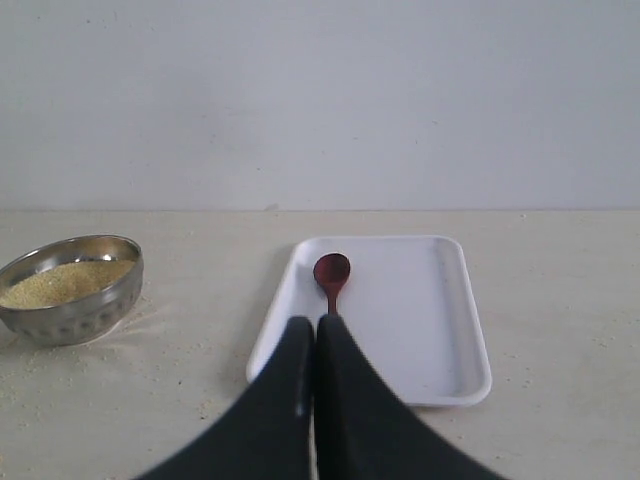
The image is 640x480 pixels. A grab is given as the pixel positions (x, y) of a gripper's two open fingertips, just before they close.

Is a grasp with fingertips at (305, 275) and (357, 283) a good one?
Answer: Yes

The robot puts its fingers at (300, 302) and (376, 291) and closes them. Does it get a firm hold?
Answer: No

